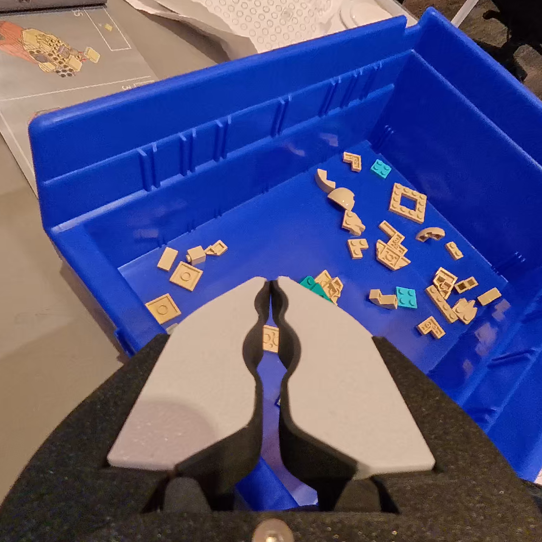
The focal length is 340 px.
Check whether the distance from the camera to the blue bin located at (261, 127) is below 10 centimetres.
Nope.

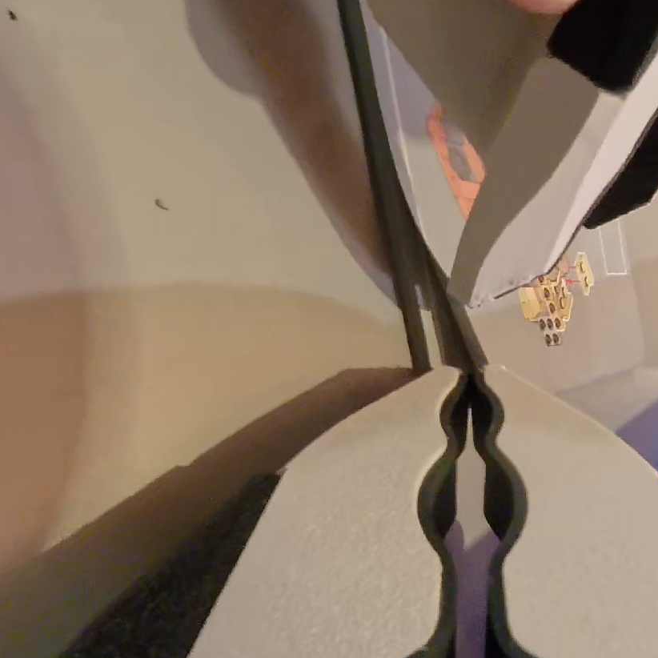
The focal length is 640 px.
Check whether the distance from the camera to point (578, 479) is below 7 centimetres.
Nope.

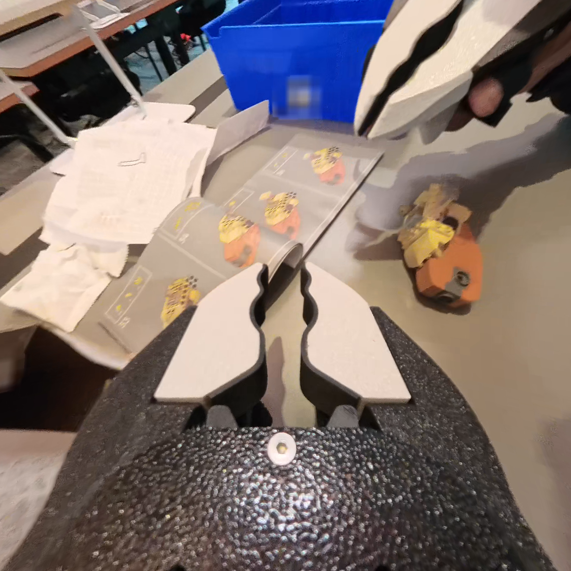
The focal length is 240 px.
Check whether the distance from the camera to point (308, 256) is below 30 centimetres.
Yep.

